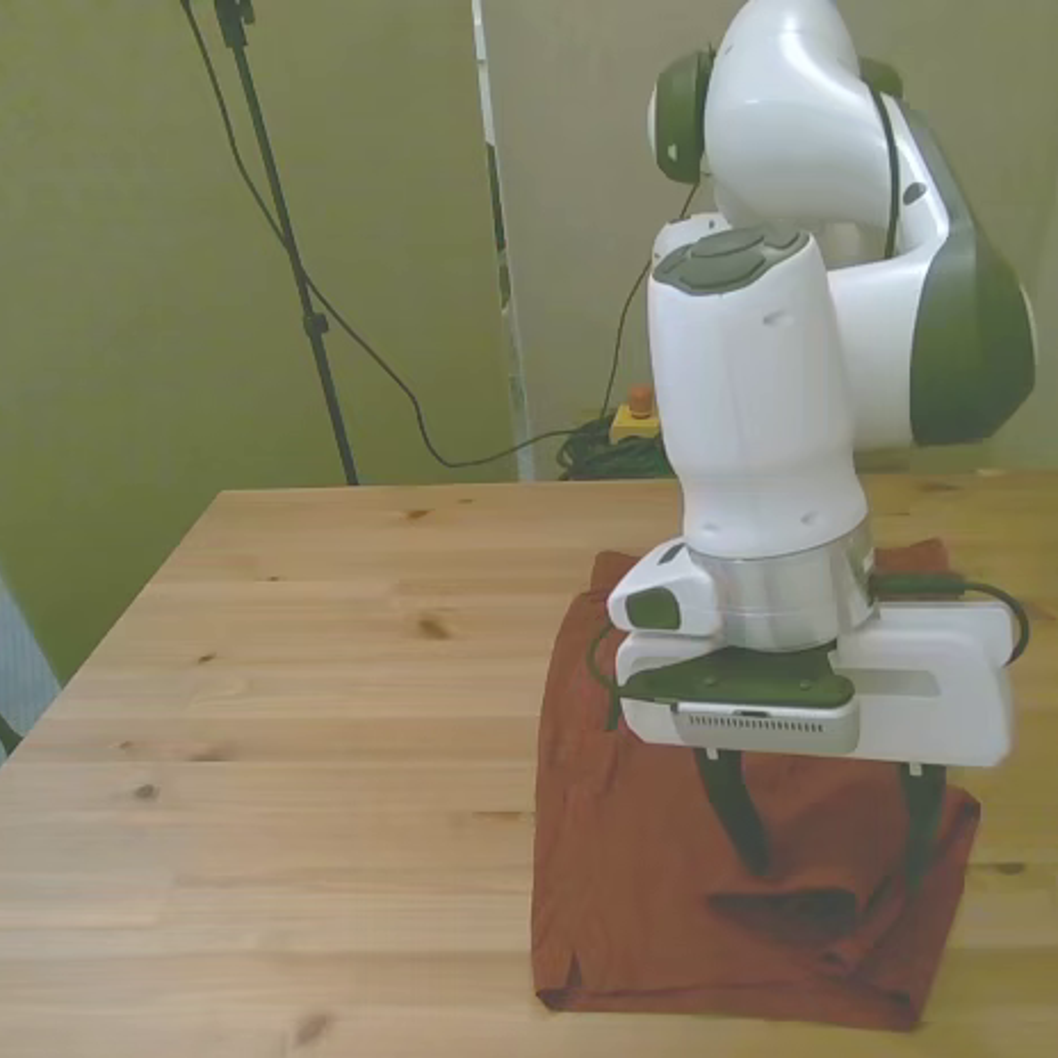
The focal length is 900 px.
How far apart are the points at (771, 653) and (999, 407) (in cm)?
16.4
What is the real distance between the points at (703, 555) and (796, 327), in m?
0.112
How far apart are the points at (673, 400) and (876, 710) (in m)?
0.180
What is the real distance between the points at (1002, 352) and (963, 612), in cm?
12.4
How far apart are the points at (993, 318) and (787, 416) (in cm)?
12.6
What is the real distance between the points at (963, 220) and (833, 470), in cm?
18.1
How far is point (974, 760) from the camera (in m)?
0.424
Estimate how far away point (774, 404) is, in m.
0.370
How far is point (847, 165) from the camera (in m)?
0.544
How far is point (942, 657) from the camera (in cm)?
40.8
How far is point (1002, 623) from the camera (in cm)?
40.6
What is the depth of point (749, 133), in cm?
56.8
